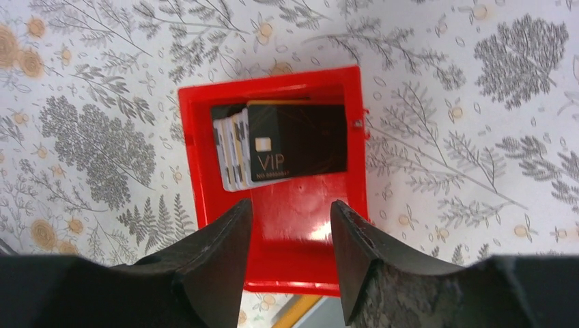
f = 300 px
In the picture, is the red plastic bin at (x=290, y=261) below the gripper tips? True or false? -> True.
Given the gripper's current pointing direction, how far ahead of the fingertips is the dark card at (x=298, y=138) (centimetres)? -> 7 centimetres more.
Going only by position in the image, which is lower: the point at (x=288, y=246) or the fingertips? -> In the image, the point at (x=288, y=246) appears lower than the fingertips.
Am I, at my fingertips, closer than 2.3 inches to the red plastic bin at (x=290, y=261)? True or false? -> False
